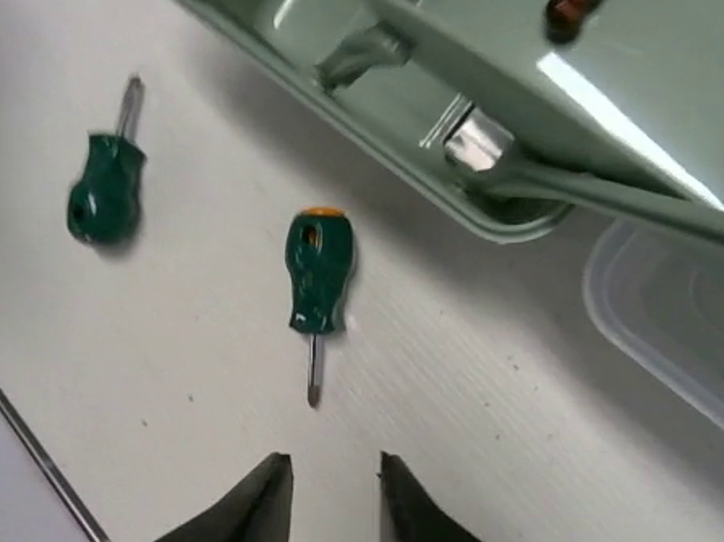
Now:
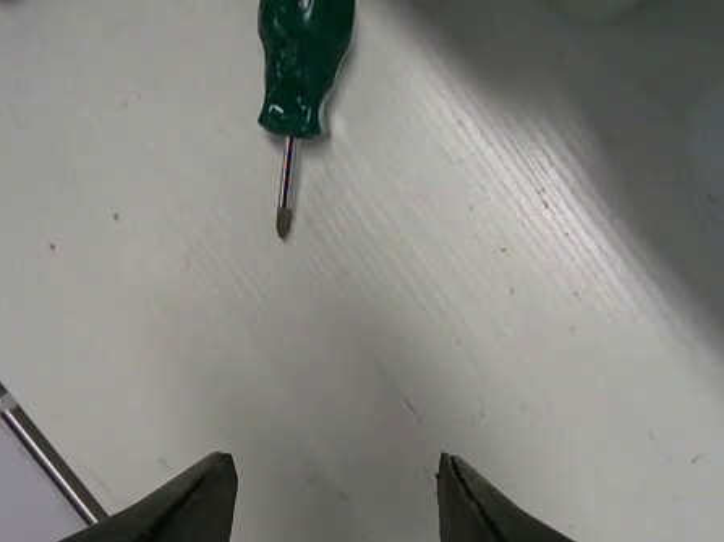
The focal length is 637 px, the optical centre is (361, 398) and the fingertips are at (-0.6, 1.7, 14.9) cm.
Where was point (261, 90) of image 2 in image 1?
[290, 304]
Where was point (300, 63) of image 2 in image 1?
[315, 285]
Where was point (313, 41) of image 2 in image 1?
[324, 269]
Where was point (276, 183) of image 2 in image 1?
[306, 367]
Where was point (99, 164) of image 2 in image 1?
[178, 361]
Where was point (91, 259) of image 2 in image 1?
[173, 432]
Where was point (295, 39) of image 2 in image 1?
[311, 269]
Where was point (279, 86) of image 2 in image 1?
[302, 301]
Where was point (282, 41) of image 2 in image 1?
[302, 271]
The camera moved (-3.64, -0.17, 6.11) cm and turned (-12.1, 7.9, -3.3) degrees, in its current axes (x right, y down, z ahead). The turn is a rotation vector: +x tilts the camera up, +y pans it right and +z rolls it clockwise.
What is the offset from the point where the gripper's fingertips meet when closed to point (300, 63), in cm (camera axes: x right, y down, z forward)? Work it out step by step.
Same point in image 1: (315, 285)
Lens distortion: small
Corrected for the turn = (315, 285) rotated by (12.1, -7.9, 3.3) degrees = (230, 129)
Disparity in x = 230 − 300 = -70 px
Pixels from centre = 230 − 361 = -131 px
Depth = (focal length × move right − pixels from centre × move ahead) / disparity = (637 × (-3.64) − (-131) × 6.11) / (-70) = (-2318.68 − (-800.41)) / (-70) = -1518.27 / (-70) = 21.7 cm
Right of the camera = (x − centre x) × depth / focal length = (300 − 361) × 21.7 / 637 = -2.1 cm
Down from the camera = (y − centre y) × depth / focal length = (63 − 398) × 21.7 / 637 = -11.4 cm
From the fingertips = (right, down, depth) − fingertips = (-2.1, -11.4, 21.7) − (-0.6, 1.7, 14.9) = (-1.5, -13.1, 6.8) cm
Between the fingers? no
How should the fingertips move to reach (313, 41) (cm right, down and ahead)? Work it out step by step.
Same point in image 1: (324, 269)
Lens distortion: small
Corrected for the turn = (324, 269) rotated by (12.1, -7.9, 3.3) degrees = (241, 112)
Disparity in x = 241 − 313 = -72 px
Pixels from centre = 241 − 361 = -120 px
Depth = (focal length × move right − pixels from centre × move ahead) / disparity = (637 × (-3.64) − (-120) × 6.11) / (-72) = (-2318.68 − (-733.2)) / (-72) = -1585.48 / (-72) = 22.0 cm
Right of the camera = (x − centre x) × depth / focal length = (313 − 361) × 22.0 / 637 = -1.7 cm
Down from the camera = (y − centre y) × depth / focal length = (41 − 398) × 22.0 / 637 = -12.3 cm
From the fingertips = (right, down, depth) − fingertips = (-1.7, -12.3, 22.0) − (-0.6, 1.7, 14.9) = (-1.1, -14.0, 7.1) cm
Between the fingers? no
